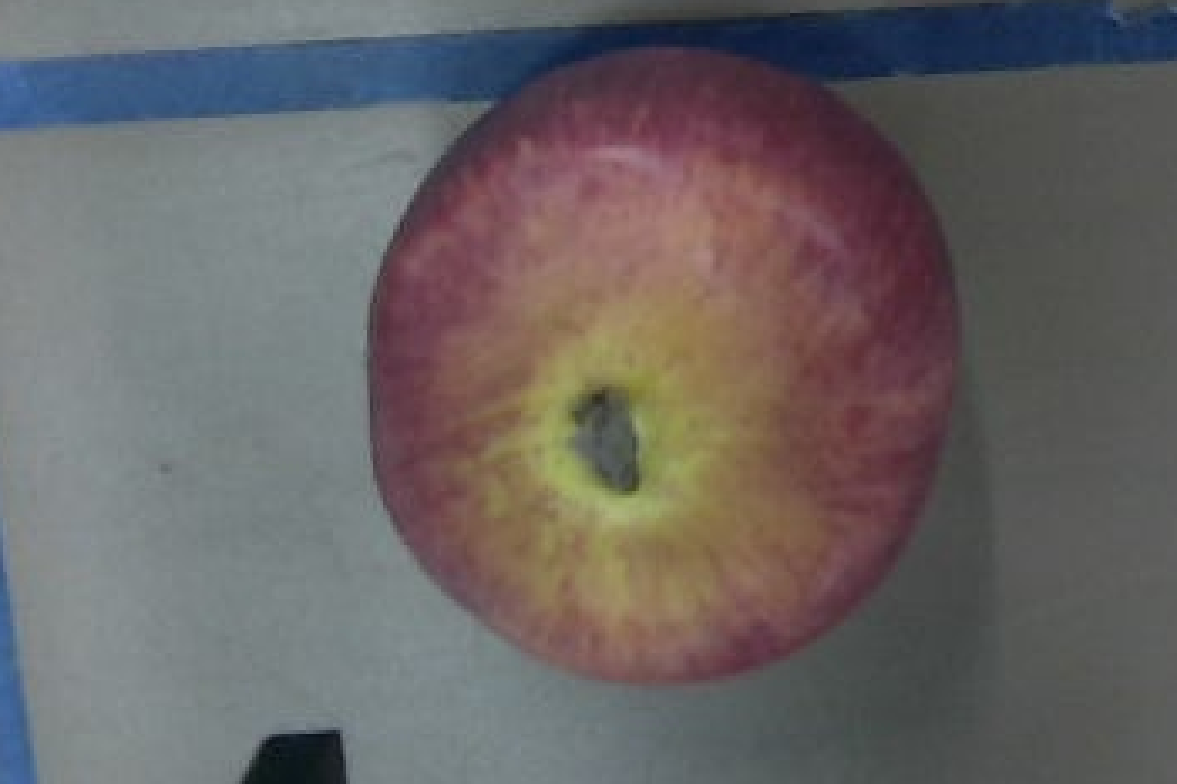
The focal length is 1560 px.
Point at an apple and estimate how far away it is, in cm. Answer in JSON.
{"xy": [660, 368], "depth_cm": 17.5}
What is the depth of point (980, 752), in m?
0.246
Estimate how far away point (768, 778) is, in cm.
24.6
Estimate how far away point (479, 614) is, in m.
0.182
